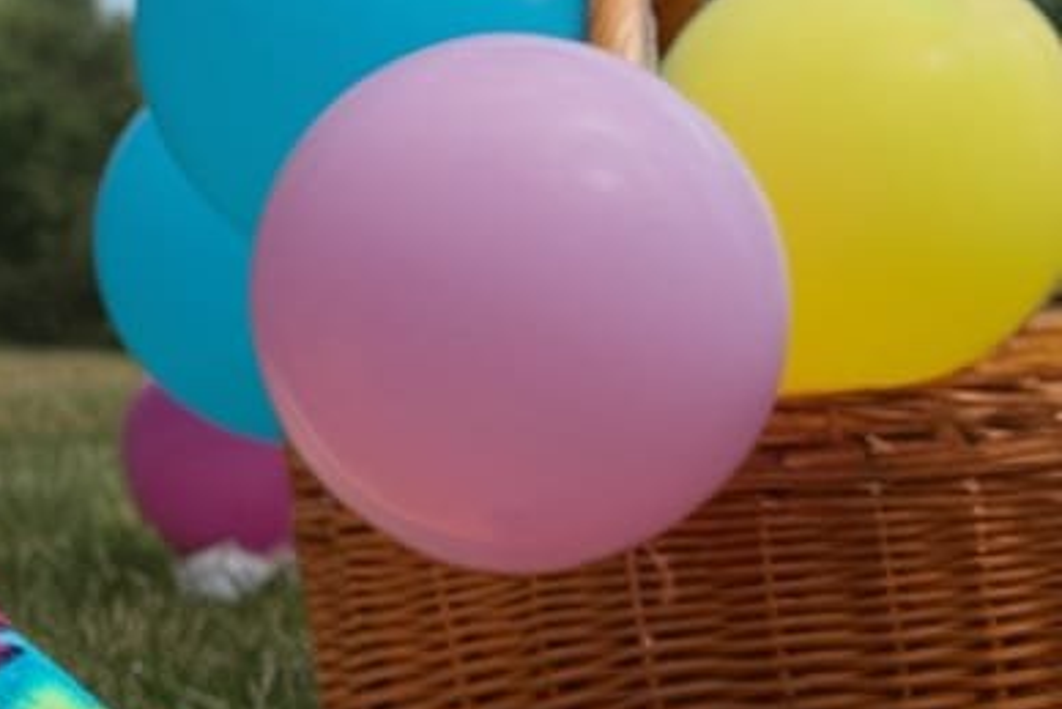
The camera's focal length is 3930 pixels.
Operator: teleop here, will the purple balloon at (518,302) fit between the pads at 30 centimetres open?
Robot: Yes
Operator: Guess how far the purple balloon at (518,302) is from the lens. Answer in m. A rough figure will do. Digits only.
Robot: 1.26
